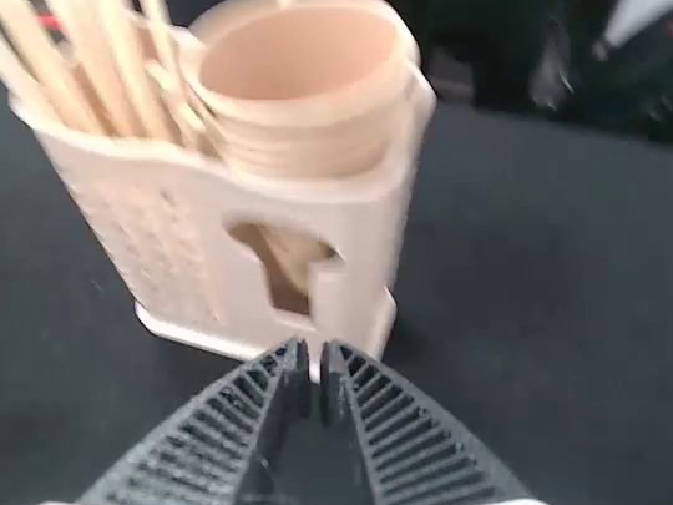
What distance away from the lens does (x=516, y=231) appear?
354mm

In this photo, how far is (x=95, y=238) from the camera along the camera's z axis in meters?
0.350

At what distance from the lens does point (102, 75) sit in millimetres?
227

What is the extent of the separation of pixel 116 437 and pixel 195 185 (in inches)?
6.19

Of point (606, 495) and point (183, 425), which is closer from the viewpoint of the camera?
point (183, 425)

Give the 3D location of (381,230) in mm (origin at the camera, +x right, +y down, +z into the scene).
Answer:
(16, -8, 204)

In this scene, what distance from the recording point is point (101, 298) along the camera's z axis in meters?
0.328

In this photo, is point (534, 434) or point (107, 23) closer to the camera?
point (107, 23)

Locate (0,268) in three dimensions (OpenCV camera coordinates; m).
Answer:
(-0.199, 0.010, 0.339)

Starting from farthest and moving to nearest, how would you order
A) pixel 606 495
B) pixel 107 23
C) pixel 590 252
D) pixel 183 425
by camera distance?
1. pixel 590 252
2. pixel 606 495
3. pixel 107 23
4. pixel 183 425

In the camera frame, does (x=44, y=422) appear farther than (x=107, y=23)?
Yes

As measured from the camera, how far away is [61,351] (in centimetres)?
31.1

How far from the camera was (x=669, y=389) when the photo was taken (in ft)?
0.978

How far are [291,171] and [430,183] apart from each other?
0.680 feet

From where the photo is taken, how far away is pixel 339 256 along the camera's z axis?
0.220 meters

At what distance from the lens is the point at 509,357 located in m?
0.309

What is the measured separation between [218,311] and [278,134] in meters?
0.141

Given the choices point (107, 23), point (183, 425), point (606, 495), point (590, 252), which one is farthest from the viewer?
point (590, 252)

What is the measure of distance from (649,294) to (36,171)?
39.3cm

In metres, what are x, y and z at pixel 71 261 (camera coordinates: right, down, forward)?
(-0.159, 0.005, 0.342)

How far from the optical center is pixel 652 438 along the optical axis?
28.5 centimetres

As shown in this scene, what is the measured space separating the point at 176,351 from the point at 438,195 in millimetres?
189

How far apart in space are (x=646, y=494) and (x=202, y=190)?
9.83 inches
